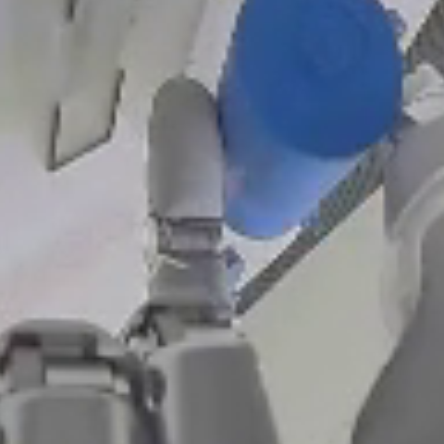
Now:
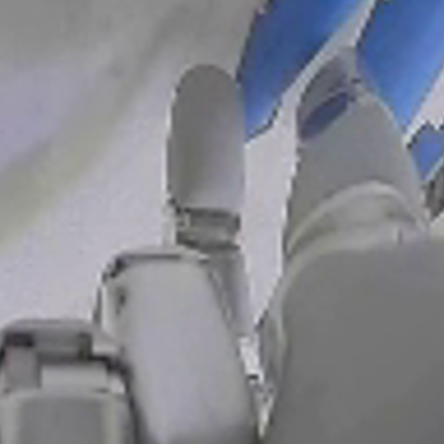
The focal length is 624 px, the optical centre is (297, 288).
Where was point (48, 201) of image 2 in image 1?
out of view
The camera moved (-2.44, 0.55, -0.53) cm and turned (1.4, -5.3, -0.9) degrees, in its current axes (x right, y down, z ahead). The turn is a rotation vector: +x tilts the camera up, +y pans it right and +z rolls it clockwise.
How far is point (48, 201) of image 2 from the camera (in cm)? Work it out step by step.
Match in image 1: out of view, so can't triangulate
Estimated depth ≈ 12.8 cm
